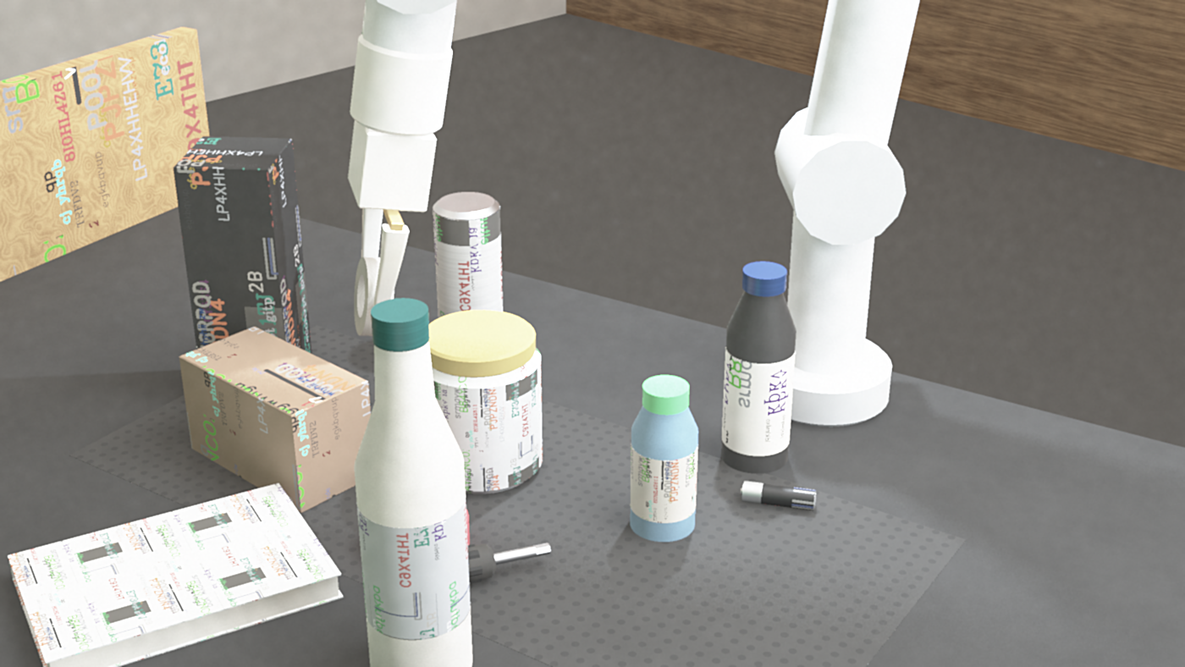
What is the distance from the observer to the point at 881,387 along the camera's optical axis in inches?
44.78

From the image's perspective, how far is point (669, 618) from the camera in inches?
36.33

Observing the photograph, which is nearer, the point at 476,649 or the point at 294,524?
the point at 476,649

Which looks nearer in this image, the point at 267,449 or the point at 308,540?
the point at 308,540

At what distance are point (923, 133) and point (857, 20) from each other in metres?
3.013

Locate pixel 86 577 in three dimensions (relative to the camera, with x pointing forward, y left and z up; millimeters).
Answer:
(930, 315, -152)

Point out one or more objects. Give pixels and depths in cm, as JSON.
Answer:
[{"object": "bottle", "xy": [664, 462], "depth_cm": 97.0}, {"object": "book", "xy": [172, 580], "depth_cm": 92.7}]

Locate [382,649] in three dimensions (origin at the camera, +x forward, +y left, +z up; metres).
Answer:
(0.851, 0.120, -0.180)

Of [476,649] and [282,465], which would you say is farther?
[282,465]

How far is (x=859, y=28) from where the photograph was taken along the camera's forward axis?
1022mm

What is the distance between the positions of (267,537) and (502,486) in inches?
6.60

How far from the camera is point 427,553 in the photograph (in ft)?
2.678

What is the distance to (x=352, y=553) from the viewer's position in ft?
3.230

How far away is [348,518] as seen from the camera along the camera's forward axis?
3.354 ft

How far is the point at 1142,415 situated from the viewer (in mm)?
2583

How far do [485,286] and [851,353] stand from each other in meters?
0.294

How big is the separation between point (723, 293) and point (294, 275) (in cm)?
194.8

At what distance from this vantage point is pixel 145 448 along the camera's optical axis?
110.6 cm
